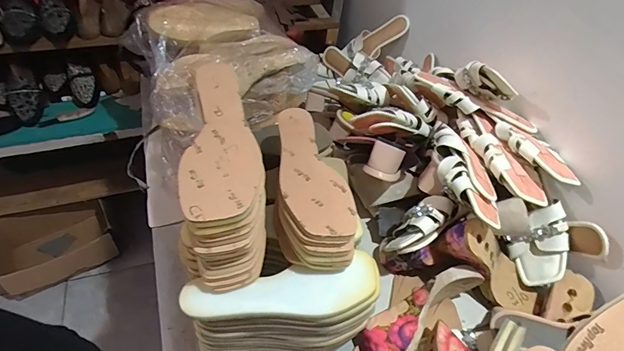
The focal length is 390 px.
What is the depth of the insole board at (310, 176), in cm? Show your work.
Edge pixels: (284, 110), (346, 235)
True span ≈ 18.6 cm
Span in the image = √((346 − 284)² + (235 − 110)²) = 140 px
Distance from the camera = focal length × true span / span in the image = 390 × 18.6 / 140 = 51.8 cm
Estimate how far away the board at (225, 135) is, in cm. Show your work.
Edge pixels: (221, 62), (221, 220)
True span ≈ 17.8 cm
Span in the image = 220 − 62 = 158 px
Distance from the camera = focal length × true span / span in the image = 390 × 17.8 / 158 = 43.9 cm
